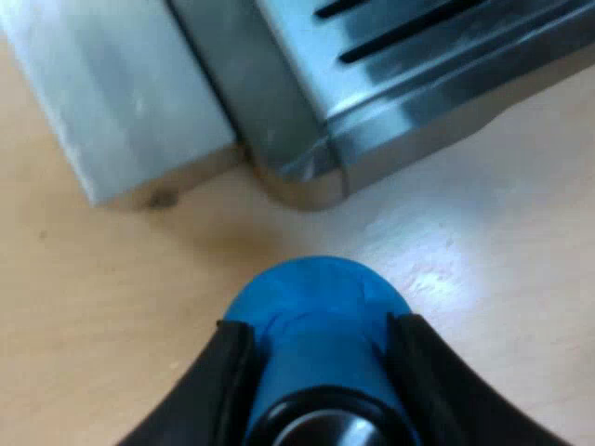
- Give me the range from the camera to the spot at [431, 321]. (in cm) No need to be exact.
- Looks like 23 cm.
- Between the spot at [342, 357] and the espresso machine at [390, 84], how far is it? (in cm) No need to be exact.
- Around 11 cm, point to point.
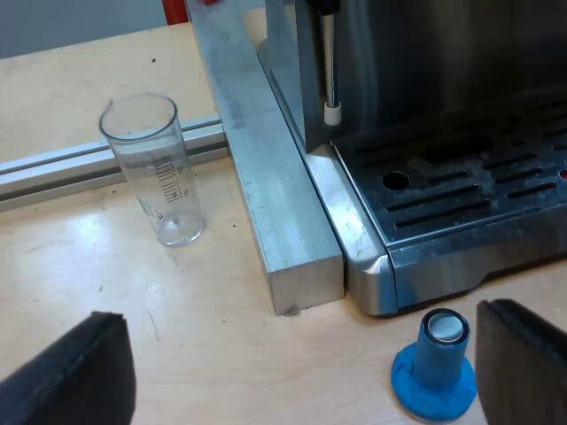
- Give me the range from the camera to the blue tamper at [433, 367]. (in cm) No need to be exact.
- Looks like 30 cm.
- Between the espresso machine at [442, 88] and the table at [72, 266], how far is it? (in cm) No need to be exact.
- Around 32 cm, point to point.
